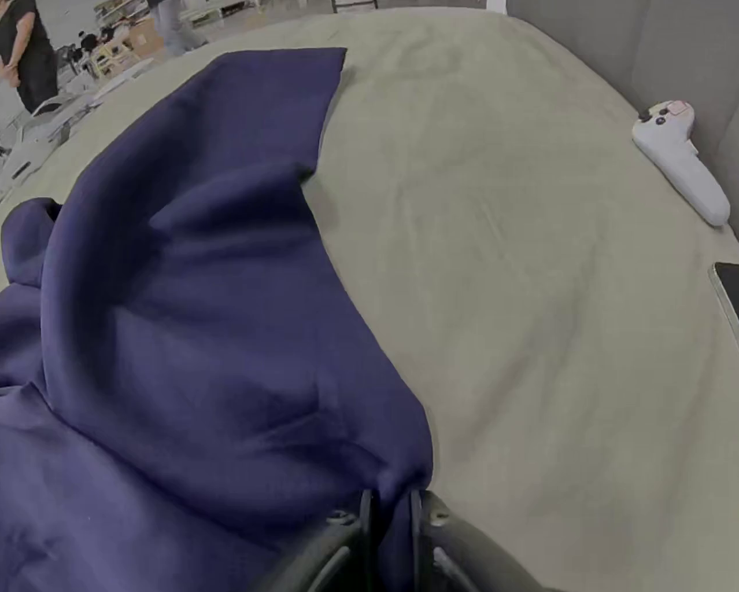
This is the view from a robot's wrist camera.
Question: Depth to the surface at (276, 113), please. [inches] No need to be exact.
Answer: The surface at (276, 113) sits about 9 inches away.

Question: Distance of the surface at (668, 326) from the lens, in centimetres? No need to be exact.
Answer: Estimated at 12 centimetres.

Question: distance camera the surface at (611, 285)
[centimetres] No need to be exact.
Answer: Around 13 centimetres.

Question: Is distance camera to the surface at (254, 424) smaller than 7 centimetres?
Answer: No

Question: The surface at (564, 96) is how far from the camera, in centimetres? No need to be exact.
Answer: Depth: 25 centimetres.

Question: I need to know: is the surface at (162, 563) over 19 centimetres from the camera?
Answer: No

